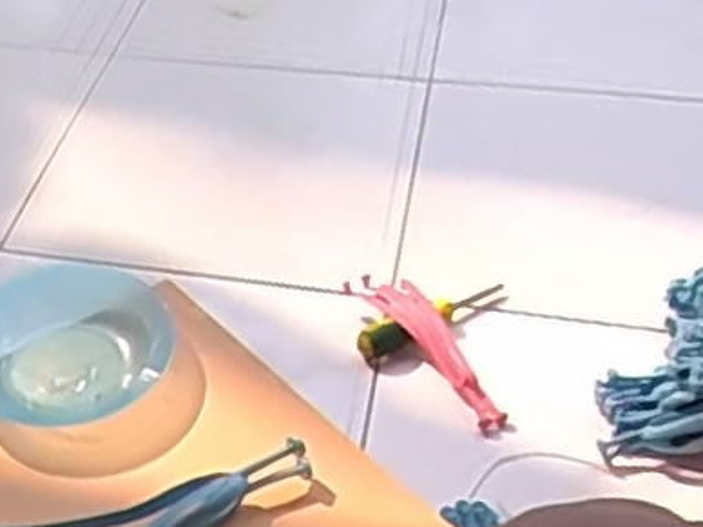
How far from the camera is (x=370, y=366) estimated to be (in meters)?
0.963

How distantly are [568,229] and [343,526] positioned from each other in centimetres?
65.1

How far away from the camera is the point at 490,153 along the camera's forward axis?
134.7cm

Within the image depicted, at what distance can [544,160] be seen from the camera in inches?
52.89

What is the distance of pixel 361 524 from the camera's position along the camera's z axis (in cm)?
56.2

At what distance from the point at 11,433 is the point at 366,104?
825mm

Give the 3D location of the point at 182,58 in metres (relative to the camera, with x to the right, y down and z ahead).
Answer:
(-0.207, -0.247, 1.345)

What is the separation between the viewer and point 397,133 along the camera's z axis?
4.414 ft

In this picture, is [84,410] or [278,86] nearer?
[84,410]

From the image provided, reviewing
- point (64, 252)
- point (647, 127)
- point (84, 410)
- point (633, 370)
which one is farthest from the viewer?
point (647, 127)

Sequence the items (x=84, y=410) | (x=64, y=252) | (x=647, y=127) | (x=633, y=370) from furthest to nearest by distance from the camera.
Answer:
(x=647, y=127) → (x=64, y=252) → (x=633, y=370) → (x=84, y=410)

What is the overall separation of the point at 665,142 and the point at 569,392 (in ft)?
1.590

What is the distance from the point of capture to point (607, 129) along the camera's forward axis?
130.7 centimetres

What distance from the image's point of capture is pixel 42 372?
2.045ft

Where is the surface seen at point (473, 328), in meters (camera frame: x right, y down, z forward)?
(0.101, 0.058, 0.997)

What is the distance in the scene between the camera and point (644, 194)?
4.565ft

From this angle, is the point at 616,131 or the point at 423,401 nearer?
the point at 423,401

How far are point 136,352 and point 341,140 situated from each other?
2.580ft

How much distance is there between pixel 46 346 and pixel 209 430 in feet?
0.379

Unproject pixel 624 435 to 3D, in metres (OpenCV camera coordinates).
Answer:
(0.204, 0.134, 0.903)

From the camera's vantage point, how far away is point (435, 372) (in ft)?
3.131

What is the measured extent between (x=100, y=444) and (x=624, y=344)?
1.706ft

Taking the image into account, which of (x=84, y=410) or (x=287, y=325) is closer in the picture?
(x=84, y=410)
